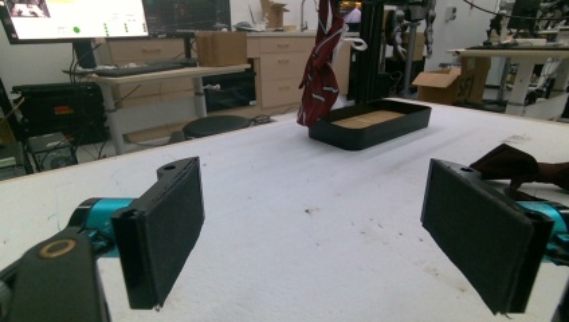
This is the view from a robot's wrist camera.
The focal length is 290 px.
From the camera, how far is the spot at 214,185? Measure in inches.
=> 11.6
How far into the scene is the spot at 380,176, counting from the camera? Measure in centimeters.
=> 30.6
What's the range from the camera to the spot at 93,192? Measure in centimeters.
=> 28.5
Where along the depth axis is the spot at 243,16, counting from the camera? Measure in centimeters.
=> 283.8
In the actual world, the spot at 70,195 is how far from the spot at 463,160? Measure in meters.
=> 0.426
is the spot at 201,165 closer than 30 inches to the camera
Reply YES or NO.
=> YES
